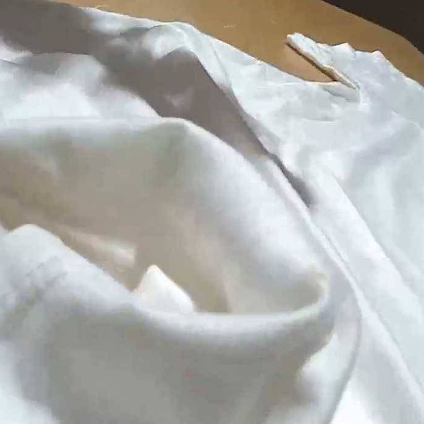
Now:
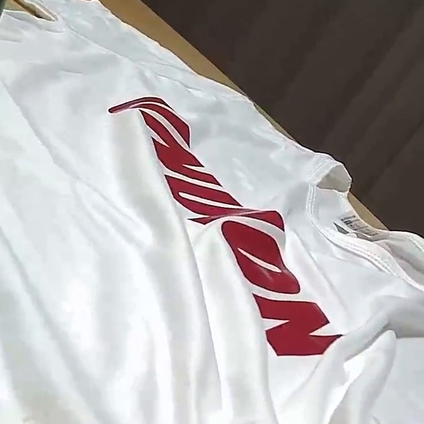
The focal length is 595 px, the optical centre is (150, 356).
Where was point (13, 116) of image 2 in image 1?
[356, 222]
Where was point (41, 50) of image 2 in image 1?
[356, 130]
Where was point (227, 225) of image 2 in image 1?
out of view
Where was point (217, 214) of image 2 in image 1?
out of view
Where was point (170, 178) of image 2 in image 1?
out of view
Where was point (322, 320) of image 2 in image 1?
out of view
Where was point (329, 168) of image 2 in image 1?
out of view
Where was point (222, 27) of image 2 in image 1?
out of view
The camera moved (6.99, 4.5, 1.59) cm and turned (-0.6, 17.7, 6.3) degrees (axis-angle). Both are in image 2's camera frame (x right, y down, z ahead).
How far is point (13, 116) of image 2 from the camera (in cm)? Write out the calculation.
Same point in image 1: (356, 222)
Lens distortion: too large to triangulate
Depth: about 28.4 cm
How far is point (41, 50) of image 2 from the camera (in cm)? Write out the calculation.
Same point in image 1: (356, 130)
Lens distortion: too large to triangulate
Depth: about 39.4 cm
